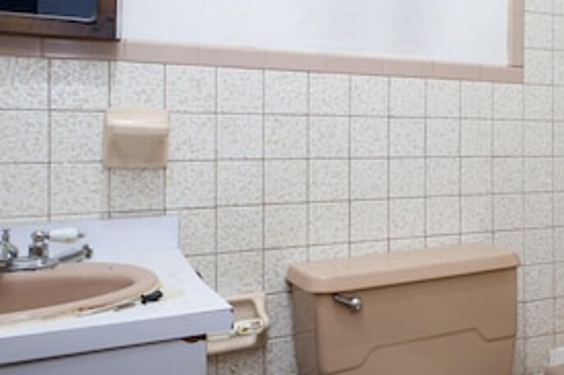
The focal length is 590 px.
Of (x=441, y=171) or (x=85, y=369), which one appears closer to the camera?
(x=85, y=369)

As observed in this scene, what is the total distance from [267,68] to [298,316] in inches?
23.3

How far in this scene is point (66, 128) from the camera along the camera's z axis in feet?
4.47

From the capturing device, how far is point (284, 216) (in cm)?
148

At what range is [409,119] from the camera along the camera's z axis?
1.52m

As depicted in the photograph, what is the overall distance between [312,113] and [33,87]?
580 millimetres

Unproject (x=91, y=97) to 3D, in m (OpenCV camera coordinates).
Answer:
(-0.38, -0.20, 1.37)

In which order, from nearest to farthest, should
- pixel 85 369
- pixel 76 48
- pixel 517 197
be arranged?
1. pixel 85 369
2. pixel 76 48
3. pixel 517 197

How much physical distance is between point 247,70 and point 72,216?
0.48 m

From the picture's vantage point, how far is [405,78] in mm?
1509

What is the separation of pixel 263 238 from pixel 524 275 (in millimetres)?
766

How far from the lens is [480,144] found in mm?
1574

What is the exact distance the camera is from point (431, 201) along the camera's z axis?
5.10 feet

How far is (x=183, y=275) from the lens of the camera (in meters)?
1.16

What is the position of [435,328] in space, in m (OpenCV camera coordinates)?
(0.37, 0.34, 1.38)

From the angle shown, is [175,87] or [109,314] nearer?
[109,314]

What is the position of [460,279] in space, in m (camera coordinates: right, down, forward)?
(0.43, 0.23, 1.39)

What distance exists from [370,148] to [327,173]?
0.43ft

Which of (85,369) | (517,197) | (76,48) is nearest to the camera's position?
(85,369)

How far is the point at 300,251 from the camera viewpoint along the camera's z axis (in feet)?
4.89

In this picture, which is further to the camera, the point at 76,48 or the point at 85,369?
the point at 76,48

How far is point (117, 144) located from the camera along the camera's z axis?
1355 millimetres

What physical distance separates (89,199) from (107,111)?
19 centimetres
